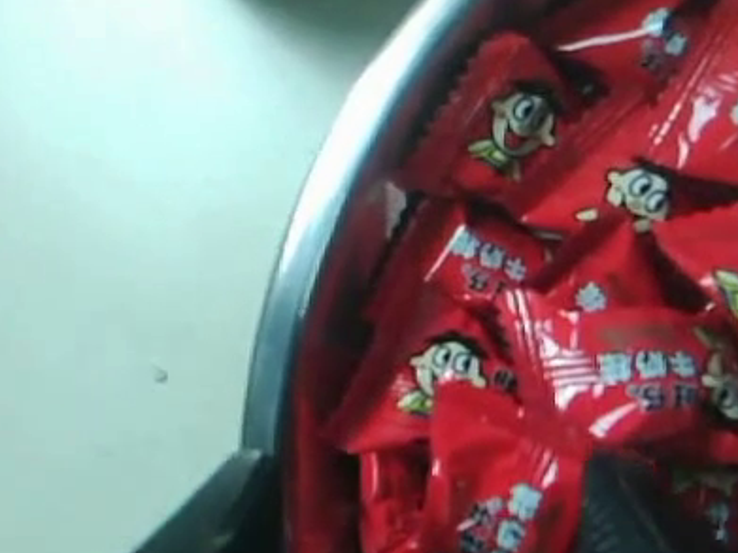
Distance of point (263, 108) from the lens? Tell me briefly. From where the picture was taken, point (263, 108) is about 0.193 meters away.
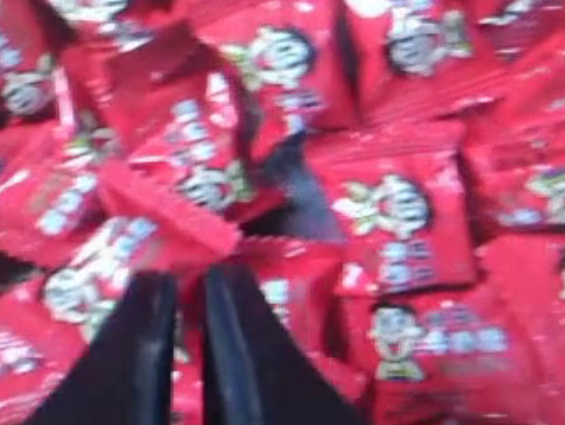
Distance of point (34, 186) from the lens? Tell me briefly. From where the picture was taken, point (34, 186) is about 0.162 meters away.
